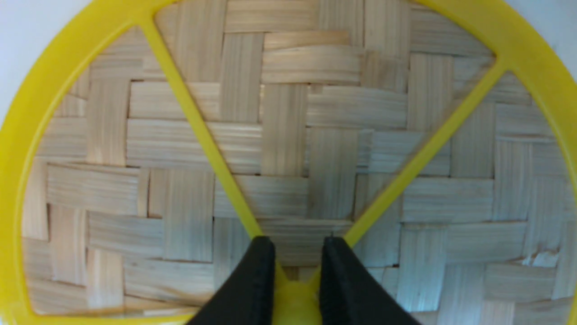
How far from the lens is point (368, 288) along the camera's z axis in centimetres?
8.7

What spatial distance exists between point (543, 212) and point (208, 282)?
4.13 inches

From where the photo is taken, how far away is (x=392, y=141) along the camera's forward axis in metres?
0.121

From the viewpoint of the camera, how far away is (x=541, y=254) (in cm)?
12.7

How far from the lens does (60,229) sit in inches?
5.05

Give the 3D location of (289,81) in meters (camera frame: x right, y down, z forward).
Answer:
(0.000, -0.025, 0.119)

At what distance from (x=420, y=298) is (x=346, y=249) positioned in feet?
0.111

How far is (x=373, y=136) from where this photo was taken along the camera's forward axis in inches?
4.74

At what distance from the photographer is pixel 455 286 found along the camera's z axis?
124 mm

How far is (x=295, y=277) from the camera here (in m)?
0.117

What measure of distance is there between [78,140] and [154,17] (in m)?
0.044

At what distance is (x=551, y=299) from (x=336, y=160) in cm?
8.1

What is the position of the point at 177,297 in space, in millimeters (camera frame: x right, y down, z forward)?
(-34, 40, 124)

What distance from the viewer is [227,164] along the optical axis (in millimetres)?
120

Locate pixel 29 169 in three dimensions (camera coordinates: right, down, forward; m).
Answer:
(-0.082, 0.001, 0.129)

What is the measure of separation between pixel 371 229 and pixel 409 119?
34mm

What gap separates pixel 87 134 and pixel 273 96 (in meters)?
0.058

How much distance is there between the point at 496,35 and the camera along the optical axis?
123 mm
